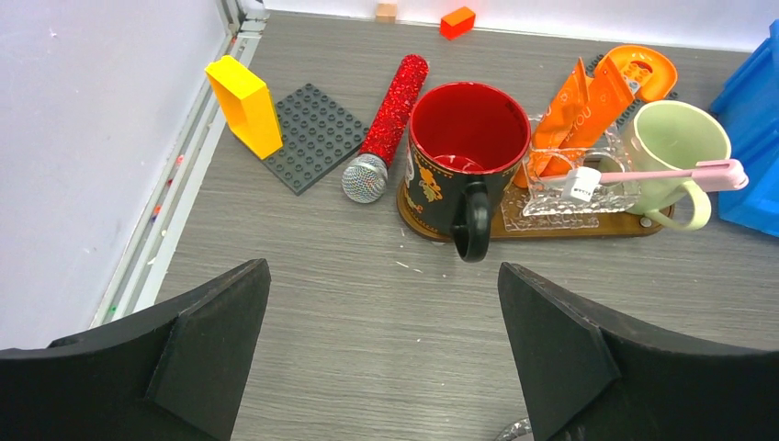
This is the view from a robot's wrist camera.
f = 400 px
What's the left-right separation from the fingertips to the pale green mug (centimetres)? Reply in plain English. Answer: Best guess: 29.9 cm right.
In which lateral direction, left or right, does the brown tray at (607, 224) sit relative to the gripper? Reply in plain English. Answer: Right, I think.
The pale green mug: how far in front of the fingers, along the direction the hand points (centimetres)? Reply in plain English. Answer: 24.5 cm or so.
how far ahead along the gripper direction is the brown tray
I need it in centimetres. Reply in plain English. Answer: Close to 18.5 cm.
